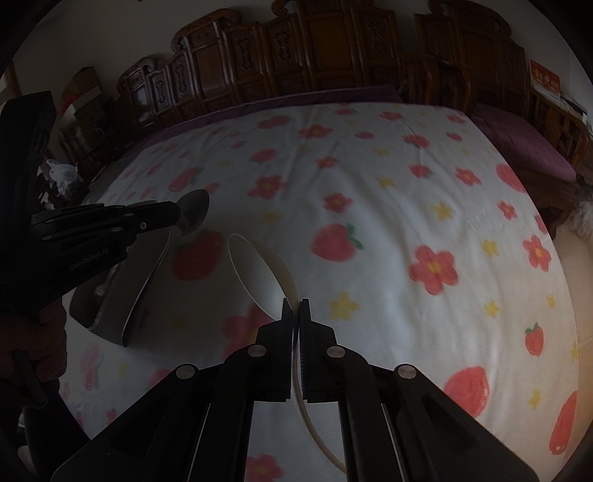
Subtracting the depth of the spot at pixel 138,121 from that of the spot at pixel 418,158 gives -990 millimeters.
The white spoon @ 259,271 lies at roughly 140 millimeters from the camera.
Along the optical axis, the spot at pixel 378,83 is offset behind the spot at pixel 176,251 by 569 millimeters.
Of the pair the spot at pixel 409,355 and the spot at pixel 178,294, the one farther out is the spot at pixel 178,294.
